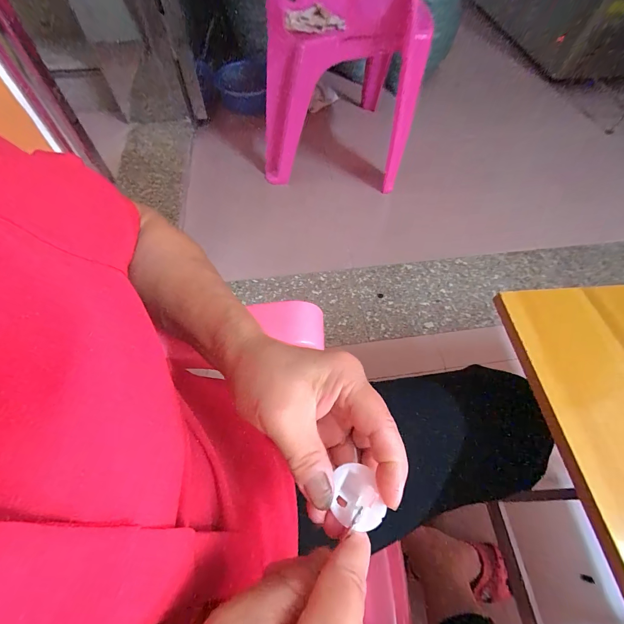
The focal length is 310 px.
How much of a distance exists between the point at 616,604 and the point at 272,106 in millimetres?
1608

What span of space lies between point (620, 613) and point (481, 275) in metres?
0.767

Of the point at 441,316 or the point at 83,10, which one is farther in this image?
the point at 83,10

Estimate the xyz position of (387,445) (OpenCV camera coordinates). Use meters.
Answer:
(0.040, 0.071, 0.167)

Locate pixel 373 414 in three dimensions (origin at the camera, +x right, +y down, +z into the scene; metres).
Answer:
(0.033, 0.056, 0.171)

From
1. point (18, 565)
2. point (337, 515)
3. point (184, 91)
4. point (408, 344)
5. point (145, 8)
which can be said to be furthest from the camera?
point (184, 91)

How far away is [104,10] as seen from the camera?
1060mm

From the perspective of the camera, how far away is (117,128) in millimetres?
1194

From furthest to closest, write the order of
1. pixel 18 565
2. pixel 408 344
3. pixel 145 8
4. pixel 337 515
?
pixel 145 8 → pixel 408 344 → pixel 337 515 → pixel 18 565

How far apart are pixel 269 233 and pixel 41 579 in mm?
1346

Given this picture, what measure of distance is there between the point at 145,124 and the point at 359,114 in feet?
2.999

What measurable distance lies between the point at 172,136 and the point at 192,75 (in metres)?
0.234

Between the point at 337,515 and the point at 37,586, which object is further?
the point at 337,515

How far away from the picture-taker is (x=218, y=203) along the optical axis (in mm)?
1348

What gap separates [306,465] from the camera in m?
0.171

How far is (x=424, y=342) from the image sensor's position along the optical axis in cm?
83.0

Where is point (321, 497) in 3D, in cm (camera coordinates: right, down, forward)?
(0.5, 10.0, 17.0)

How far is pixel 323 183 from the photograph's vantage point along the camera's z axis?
1.143 metres

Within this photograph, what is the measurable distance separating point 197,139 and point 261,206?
0.358m

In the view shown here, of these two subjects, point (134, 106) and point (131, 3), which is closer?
point (131, 3)

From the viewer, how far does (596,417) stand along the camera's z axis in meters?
0.258

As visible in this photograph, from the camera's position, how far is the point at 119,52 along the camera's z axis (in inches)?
44.51

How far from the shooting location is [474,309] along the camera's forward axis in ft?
2.949
